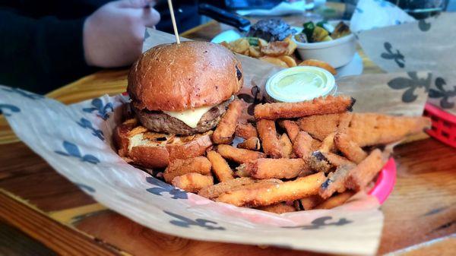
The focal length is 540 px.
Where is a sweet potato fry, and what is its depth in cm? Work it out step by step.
Position in the image: (274, 192)
Edge pixels: (216, 200), (322, 182)
Apparent span = √((322 - 216)² + (200 - 182)²) = 108 px
Physical span ≈ 8.5 cm
Distance = focal length × physical span / apparent span = 540 × 8.5 / 108 = 42.5 cm
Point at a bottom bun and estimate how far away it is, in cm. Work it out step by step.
Position in the image: (156, 145)
Edge pixels: (115, 142), (211, 146)
Apparent span = √((211 - 115)² + (146 - 142)²) = 96 px
Physical span ≈ 9.1 cm
Distance = focal length × physical span / apparent span = 540 × 9.1 / 96 = 51.2 cm
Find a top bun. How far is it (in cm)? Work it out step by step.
Position in the image: (185, 76)
Edge pixels: (128, 83), (241, 68)
Apparent span = √((241 - 128)² + (83 - 68)²) = 114 px
Physical span ≈ 10.6 cm
Distance = focal length × physical span / apparent span = 540 × 10.6 / 114 = 50.2 cm
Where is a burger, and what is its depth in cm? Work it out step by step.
Position in the image: (176, 102)
Edge pixels: (131, 161), (220, 45)
Apparent span = √((220 - 131)² + (161 - 45)²) = 146 px
Physical span ≈ 13.7 cm
Distance = focal length × physical span / apparent span = 540 × 13.7 / 146 = 50.7 cm
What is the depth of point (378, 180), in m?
0.421
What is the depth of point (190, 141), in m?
0.504
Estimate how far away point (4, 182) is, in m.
0.516
